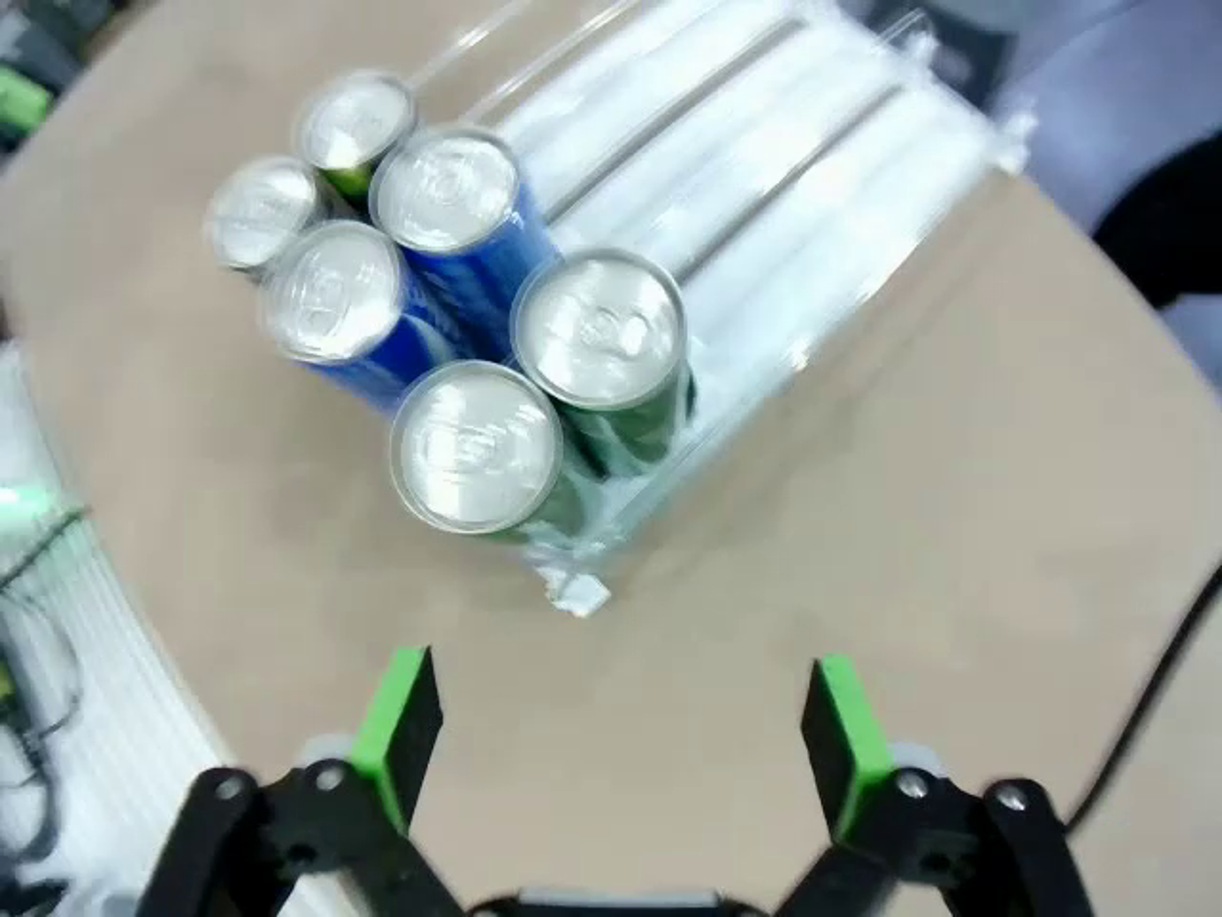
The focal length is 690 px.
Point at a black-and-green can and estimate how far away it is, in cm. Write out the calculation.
Position in the image: (600, 325)
Edges: (558, 401), (680, 300)
Size in pixels = √((680 - 558)² + (401 - 300)²) = 158 px
Real size ≈ 4.8 cm
Distance from the camera = focal length × real size / size in pixels = 690 × 4.8 / 158 = 21.0 cm
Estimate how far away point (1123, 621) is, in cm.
30.0
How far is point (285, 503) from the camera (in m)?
0.361
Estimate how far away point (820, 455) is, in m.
0.332
